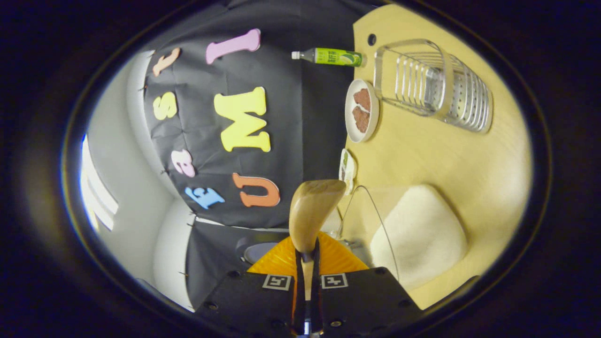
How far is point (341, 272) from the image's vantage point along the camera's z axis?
0.07 m

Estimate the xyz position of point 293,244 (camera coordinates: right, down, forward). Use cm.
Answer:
(-0.6, 6.2, 10.1)

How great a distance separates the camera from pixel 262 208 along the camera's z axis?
1032 mm

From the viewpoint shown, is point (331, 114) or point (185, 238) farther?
point (185, 238)

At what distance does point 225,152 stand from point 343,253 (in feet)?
2.91

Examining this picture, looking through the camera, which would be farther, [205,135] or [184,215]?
[184,215]

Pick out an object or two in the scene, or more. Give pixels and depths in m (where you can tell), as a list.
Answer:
- wooden spoon (312, 211): 0.082 m
- rice (418, 234): 0.160 m
- small plate (361, 110): 0.388 m
- wire chopstick holder (432, 89)
- green bottle (329, 56)

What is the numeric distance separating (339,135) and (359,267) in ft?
2.19

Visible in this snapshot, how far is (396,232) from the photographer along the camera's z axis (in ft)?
0.74

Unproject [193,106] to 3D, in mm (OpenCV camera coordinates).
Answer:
(-624, -426, 613)

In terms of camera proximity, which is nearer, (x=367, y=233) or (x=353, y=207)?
(x=367, y=233)

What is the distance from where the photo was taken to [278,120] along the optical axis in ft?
2.16

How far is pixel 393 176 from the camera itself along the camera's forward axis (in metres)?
0.28

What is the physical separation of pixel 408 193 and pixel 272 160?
2.288 ft

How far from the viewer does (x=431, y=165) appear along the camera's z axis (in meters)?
0.17

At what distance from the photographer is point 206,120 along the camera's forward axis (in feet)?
2.23

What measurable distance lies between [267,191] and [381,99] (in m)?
0.85

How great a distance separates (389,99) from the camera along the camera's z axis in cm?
24.3
